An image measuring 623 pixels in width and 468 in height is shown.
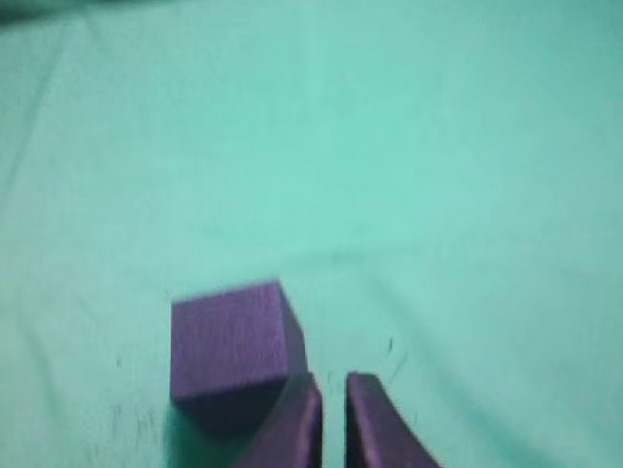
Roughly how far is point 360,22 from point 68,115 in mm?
262

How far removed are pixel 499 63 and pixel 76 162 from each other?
0.337 metres

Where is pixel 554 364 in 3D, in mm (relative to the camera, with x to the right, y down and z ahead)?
(123, 66, 321)

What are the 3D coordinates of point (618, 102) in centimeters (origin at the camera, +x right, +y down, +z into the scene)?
(21.0, -9.0, 43.3)

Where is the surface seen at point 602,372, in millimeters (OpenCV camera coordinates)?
(144, 68, 314)

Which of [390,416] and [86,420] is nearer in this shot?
[390,416]

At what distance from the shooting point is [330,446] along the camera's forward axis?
318mm

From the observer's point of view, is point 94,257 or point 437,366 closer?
point 437,366

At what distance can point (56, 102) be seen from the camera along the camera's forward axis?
0.570 metres

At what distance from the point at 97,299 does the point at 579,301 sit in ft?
0.944

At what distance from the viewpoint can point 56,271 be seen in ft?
1.425

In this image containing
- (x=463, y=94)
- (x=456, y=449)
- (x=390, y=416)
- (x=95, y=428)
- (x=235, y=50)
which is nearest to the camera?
(x=390, y=416)

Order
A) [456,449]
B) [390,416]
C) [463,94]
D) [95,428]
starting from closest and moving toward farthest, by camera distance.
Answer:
[390,416] → [456,449] → [95,428] → [463,94]

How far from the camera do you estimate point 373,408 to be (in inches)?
3.89

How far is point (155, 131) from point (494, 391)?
0.333m

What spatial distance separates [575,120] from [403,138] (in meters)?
0.116

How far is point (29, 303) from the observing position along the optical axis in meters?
0.421

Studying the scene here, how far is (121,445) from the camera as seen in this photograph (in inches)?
13.46

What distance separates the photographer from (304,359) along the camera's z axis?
13.40 inches

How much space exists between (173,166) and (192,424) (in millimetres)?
211

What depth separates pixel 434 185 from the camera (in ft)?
1.369

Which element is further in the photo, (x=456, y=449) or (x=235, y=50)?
(x=235, y=50)

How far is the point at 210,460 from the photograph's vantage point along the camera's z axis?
1.069ft
